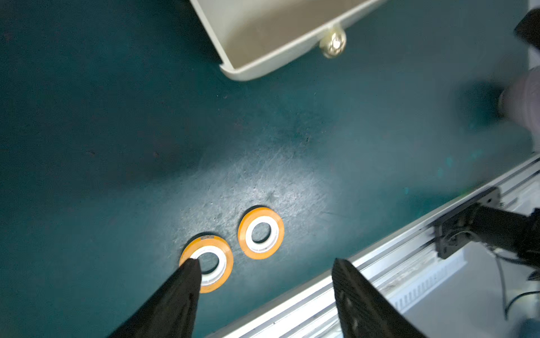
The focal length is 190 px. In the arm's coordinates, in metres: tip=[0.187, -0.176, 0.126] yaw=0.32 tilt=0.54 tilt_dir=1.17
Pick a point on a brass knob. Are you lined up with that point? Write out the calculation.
Brass knob: at (332, 44)
Spot straight below the gripper: (228, 207)
Error right in the image: about 0.076 m
Error up in the image: about 0.138 m
Image right, in the arm's axes = (cos(yaw), sin(yaw)) = (cos(0.32), sin(0.32)) = (0.949, 0.315)
Image up, in the arm's axes = (-sin(yaw), cos(yaw)) = (-0.315, 0.949)
Move = error right * image right + error up * image up = 0.076 * (0.949, 0.315) + 0.138 * (-0.315, 0.949) = (0.029, 0.155) m
New position = tip + move = (0.187, -0.176) + (0.029, 0.155) = (0.216, -0.021) m
Length of the move = sqrt(0.029^2 + 0.155^2) = 0.158 m
Lined up (within 0.02 m)? 0.158 >= 0.02, so no
